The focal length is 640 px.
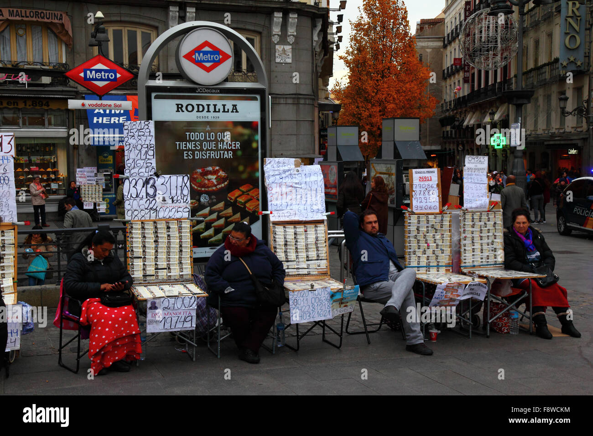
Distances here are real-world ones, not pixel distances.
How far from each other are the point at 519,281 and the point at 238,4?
19.3 meters

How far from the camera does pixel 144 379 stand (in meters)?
5.95

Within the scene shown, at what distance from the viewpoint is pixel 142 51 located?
24.2 meters

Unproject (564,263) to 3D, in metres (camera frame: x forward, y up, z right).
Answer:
(13.76, -0.97, 5.71)

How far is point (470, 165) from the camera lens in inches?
334

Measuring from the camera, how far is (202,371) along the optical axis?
6.21m

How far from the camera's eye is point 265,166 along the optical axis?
790cm

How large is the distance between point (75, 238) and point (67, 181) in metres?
15.3

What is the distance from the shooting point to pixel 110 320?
19.9 ft

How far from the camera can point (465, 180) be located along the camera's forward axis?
847cm

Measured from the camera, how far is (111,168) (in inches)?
910

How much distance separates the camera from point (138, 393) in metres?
5.56

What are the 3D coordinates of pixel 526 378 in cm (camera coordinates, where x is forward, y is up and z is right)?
(605, -151, 216)

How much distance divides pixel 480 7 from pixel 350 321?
4236 centimetres

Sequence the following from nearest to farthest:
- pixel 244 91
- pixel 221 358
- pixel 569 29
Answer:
pixel 221 358
pixel 244 91
pixel 569 29

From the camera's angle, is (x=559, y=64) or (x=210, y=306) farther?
(x=559, y=64)

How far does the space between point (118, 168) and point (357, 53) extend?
24.6 metres

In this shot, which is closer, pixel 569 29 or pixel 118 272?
pixel 118 272

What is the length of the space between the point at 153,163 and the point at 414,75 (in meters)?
37.1

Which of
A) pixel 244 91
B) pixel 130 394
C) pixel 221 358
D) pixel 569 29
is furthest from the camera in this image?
pixel 569 29

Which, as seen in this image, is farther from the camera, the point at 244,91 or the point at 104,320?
the point at 244,91

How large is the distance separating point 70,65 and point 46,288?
1624 cm

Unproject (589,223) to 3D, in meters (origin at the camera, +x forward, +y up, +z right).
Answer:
(17.81, -0.14, 8.09)
